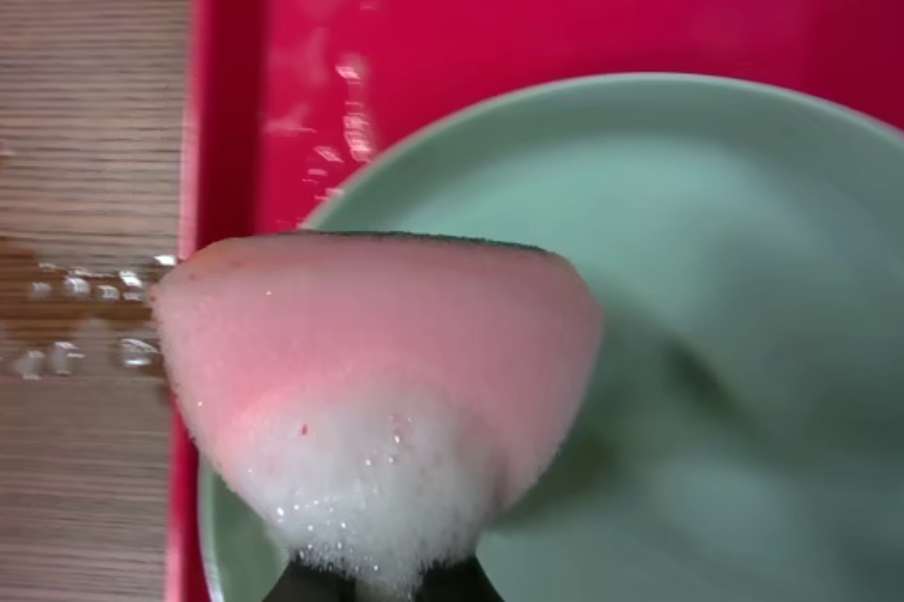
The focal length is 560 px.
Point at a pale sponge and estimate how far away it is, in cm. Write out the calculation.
Position in the image: (378, 356)
Opposite edges: (184, 411), (572, 420)
Size in pixels = √((572 − 184)² + (420 − 411)²) = 388 px
Actual size ≈ 5.7 cm
Depth = focal length × actual size ÷ size in pixels = 560 × 5.7 ÷ 388 = 8.2 cm
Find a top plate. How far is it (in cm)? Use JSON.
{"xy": [732, 199], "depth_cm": 12.0}
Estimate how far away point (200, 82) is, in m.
0.13
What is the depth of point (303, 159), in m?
0.14
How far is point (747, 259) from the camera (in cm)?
12.4
